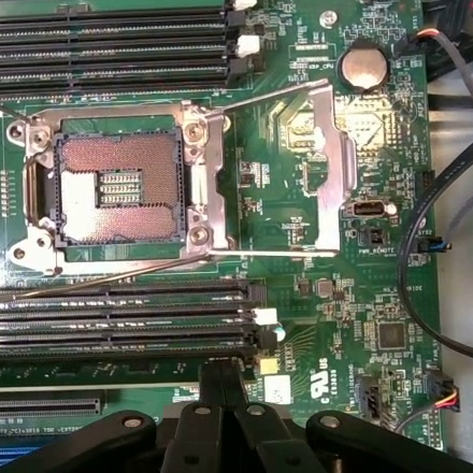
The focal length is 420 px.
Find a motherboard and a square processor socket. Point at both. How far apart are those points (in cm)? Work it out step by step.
Motherboard: pixel (230, 151), depth ~ 19.5 cm
Square processor socket: pixel (118, 183), depth ~ 19.4 cm
Gap in the image plane ~ 5.3 cm
Depth gap = 19.5 - 19.4 = 0.1 cm
Total distance = sqrt(gap in the image plane**2 + depth gap**2) = sqrt(5.3**2 + 0.1**2) = 5.3 cm
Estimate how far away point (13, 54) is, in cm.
19.5
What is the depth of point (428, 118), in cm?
19.3
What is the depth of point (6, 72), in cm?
19.3
